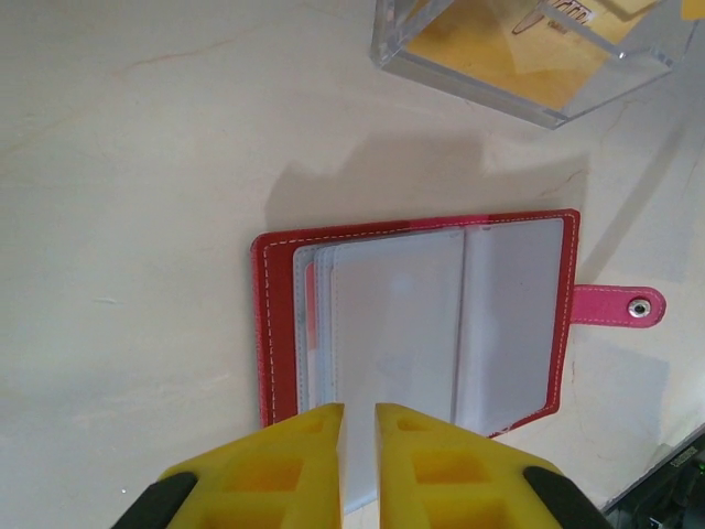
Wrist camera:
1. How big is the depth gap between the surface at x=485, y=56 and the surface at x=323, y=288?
About 2.1 cm
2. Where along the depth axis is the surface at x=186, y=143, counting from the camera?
About 11.2 cm
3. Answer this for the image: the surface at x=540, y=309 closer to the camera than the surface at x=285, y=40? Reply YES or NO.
NO
